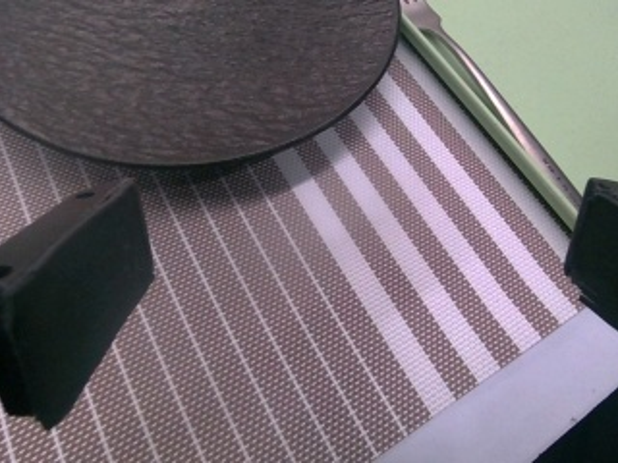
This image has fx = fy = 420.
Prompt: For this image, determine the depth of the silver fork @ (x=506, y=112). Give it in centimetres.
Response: 20.8

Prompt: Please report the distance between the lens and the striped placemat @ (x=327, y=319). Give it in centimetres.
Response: 16.3

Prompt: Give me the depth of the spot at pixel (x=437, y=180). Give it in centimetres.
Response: 19.5

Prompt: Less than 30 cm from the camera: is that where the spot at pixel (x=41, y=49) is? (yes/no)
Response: yes

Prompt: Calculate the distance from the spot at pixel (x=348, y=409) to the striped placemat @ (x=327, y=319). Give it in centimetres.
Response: 3.4

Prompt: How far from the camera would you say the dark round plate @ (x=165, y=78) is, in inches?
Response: 7.8

